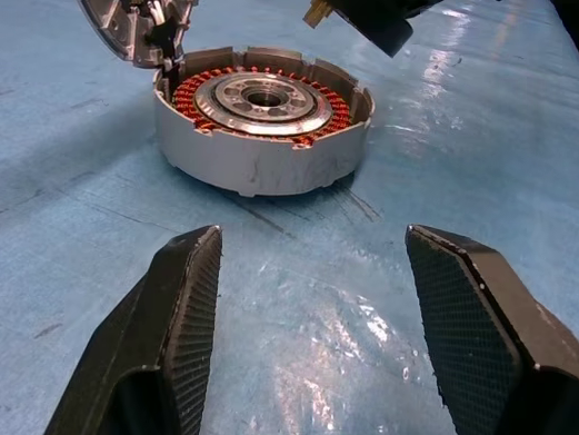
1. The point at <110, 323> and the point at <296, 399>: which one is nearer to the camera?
The point at <110, 323>
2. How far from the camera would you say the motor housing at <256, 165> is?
~15.6 cm
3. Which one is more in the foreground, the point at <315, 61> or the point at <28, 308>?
The point at <28, 308>
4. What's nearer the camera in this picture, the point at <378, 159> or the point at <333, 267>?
The point at <333, 267>
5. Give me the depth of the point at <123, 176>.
~17.7 cm
